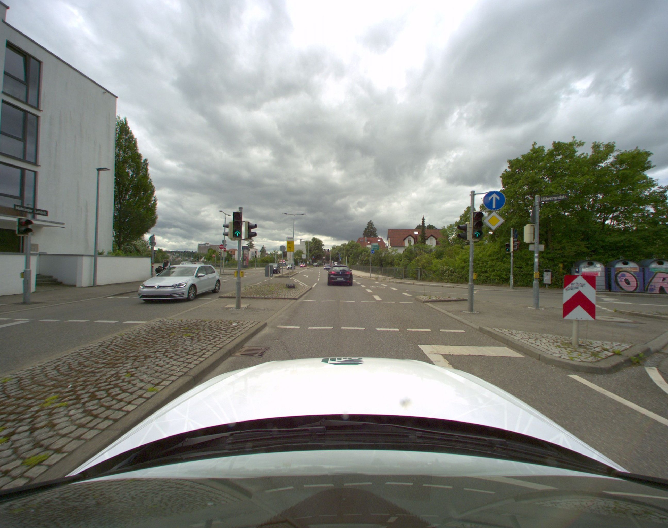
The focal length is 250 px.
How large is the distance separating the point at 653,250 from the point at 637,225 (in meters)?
1.47

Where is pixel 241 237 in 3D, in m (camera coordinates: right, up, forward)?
(-3.07, 0.80, 7.91)

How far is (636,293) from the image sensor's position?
12.0 m

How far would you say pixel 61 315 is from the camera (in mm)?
6991

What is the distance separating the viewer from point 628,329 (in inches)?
223

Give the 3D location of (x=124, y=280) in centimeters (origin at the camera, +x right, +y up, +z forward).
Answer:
(-1299, -108, 1519)

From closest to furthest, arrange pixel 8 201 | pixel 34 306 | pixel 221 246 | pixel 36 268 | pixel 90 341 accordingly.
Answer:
pixel 90 341
pixel 34 306
pixel 36 268
pixel 8 201
pixel 221 246

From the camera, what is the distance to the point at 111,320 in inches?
251

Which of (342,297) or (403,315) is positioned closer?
(403,315)

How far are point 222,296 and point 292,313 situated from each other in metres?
4.42

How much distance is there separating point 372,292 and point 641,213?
14635 mm

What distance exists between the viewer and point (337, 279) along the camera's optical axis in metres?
16.2

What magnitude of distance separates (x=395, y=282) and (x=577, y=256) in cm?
1140

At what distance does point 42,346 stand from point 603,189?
23835 millimetres

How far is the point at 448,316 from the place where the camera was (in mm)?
7269

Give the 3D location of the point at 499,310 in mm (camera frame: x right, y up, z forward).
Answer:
(5133, -1508, 7959)

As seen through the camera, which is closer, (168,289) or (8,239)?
(168,289)

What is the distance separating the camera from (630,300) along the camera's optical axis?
1069cm

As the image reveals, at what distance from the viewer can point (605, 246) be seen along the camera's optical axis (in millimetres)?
14482

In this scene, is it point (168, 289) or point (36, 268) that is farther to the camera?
point (36, 268)

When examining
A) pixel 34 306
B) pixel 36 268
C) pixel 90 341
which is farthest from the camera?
pixel 36 268

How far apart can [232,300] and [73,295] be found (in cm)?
687

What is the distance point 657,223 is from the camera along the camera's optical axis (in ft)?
42.7
